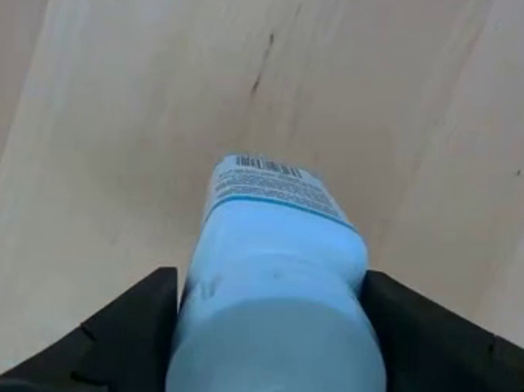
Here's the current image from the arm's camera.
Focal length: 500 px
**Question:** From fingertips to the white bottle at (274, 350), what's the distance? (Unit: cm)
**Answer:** 2.4 cm

